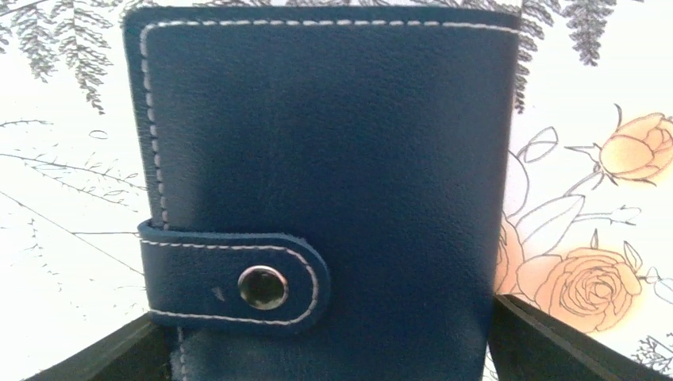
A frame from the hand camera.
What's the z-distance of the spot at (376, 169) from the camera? Roughly 0.064 m.
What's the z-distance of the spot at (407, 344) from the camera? Roughly 0.073 m.
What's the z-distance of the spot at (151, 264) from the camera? Roughly 0.069 m.
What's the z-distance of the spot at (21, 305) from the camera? Roughly 0.097 m.
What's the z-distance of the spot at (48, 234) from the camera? Roughly 0.092 m.
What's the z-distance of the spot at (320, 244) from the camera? Roughly 0.066 m.
